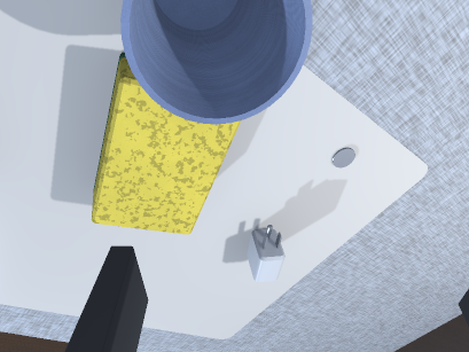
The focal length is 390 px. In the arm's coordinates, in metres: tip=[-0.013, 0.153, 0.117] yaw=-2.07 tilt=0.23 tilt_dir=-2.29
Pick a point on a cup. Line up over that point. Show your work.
Cup: pixel (216, 32)
Going straight down, the gripper lands at: (209, 26)
Error right in the picture ≈ 0.003 m
Error up in the picture ≈ -0.001 m
Picture right, in the arm's axes = (cos(yaw), sin(yaw)) = (cos(-2.07), sin(-2.07)) = (-0.479, -0.878)
Picture up, in the arm's axes = (-sin(yaw), cos(yaw)) = (0.878, -0.479)
Move = error right × picture right + error up × picture up = 0.003 × (-0.479, -0.878) + (-0.001) × (0.878, -0.479) = (-0.002, -0.002) m
New position = tip + move = (-0.013, 0.153) + (-0.002, -0.002) = (-0.015, 0.151) m
Distance to move = √((-0.002)² + (-0.002)²) = 0.003 m
Lined up already (within 0.02 m)? 0.003 < 0.02, so yes
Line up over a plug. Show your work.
Plug: pixel (265, 255)
Going straight down, the gripper lands at: (209, 26)
Error right in the picture ≈ 0.035 m
Error up in the picture ≈ -0.180 m
Picture right, in the arm's axes = (cos(yaw), sin(yaw)) = (cos(-2.07), sin(-2.07)) = (-0.479, -0.878)
Picture up, in the arm's axes = (-sin(yaw), cos(yaw)) = (0.878, -0.479)
Move = error right × picture right + error up × picture up = 0.035 × (-0.479, -0.878) + (-0.180) × (0.878, -0.479) = (-0.175, 0.055) m
New position = tip + move = (-0.013, 0.153) + (-0.175, 0.055) = (-0.188, 0.208) m
Distance to move = √((-0.175)² + 0.055²) = 0.183 m
Lined up already (within 0.02 m)? 0.183 ≥ 0.02, so no
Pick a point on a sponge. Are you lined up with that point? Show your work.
Sponge: pixel (154, 162)
Going straight down, the gripper lands at: (209, 26)
Error right in the picture ≈ -0.043 m
Error up in the picture ≈ -0.067 m
Picture right, in the arm's axes = (cos(yaw), sin(yaw)) = (cos(-2.07), sin(-2.07)) = (-0.479, -0.878)
Picture up, in the arm's axes = (-sin(yaw), cos(yaw)) = (0.878, -0.479)
Move = error right × picture right + error up × picture up = -0.043 × (-0.479, -0.878) + (-0.067) × (0.878, -0.479) = (-0.038, 0.070) m
New position = tip + move = (-0.013, 0.153) + (-0.038, 0.070) = (-0.051, 0.223) m
Distance to move = √((-0.038)² + 0.070²) = 0.080 m
Lined up (within 0.02 m)? 0.080 ≥ 0.02, so no
